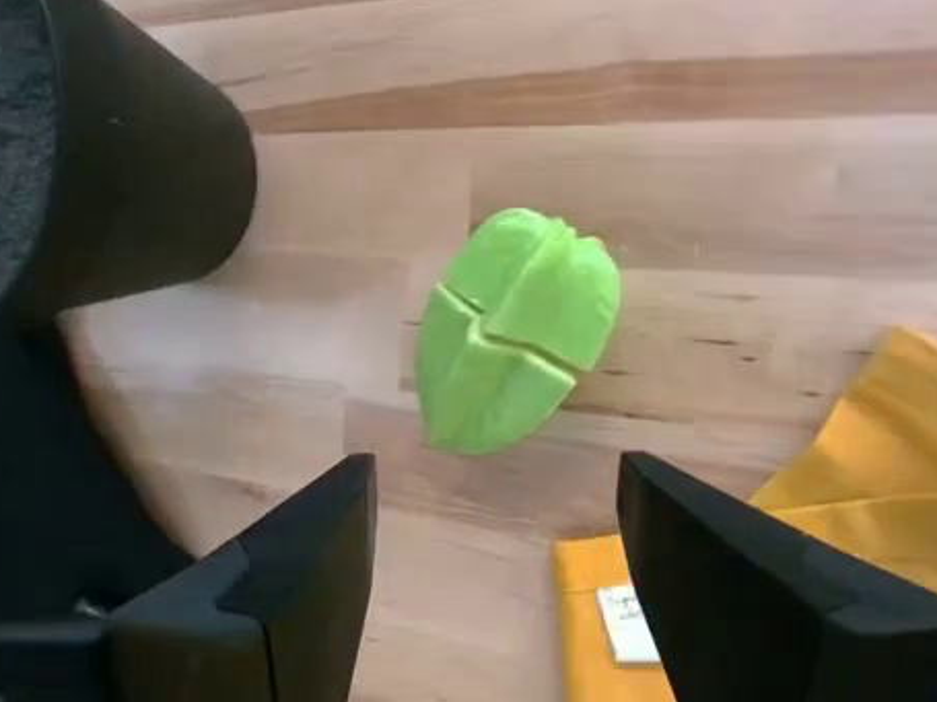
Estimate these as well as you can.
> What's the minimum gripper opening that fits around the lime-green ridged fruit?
Looks like 0.050 m.
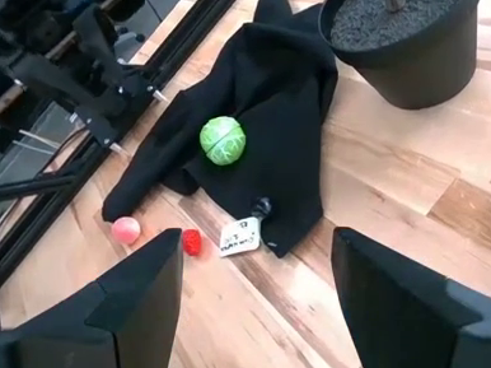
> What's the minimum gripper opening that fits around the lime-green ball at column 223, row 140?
Looks like 0.046 m.
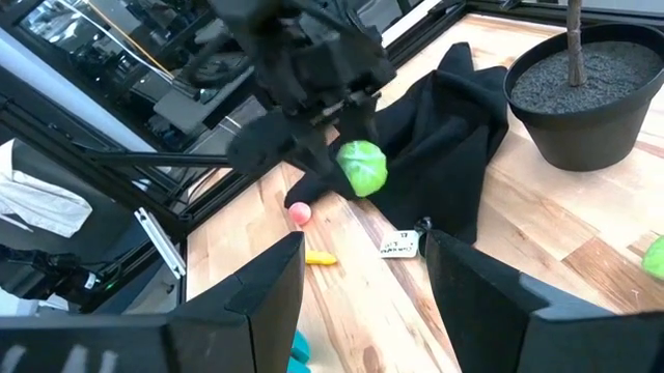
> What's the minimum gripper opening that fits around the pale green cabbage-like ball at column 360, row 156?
Looks like 0.039 m.
